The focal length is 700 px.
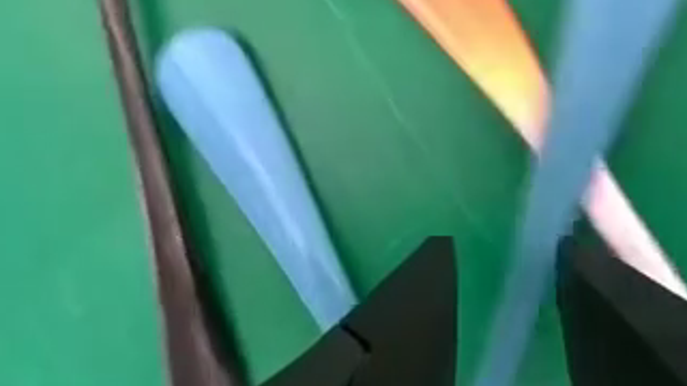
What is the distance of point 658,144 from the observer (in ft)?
0.355

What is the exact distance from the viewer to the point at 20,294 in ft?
0.472

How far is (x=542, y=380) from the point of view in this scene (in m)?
0.116

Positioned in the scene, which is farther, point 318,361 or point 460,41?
point 460,41

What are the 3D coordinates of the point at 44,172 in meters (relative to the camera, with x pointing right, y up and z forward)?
(-0.056, 0.004, 0.141)

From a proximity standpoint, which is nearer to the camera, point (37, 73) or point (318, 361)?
point (318, 361)

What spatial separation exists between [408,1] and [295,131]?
3.1 centimetres

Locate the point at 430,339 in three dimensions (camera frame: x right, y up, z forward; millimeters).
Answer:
(9, -15, 73)

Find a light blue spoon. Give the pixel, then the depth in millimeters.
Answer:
(595,78), 108 millimeters

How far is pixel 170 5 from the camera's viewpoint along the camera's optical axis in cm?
13.1

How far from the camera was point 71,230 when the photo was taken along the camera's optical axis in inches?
5.50

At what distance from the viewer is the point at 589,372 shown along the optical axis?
3.44 inches

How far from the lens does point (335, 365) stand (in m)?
0.068

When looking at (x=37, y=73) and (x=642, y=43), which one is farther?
(x=37, y=73)

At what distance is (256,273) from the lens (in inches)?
5.10

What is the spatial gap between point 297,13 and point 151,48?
0.029m

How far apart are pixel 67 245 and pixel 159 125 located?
30 mm

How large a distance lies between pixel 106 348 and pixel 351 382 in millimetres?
88
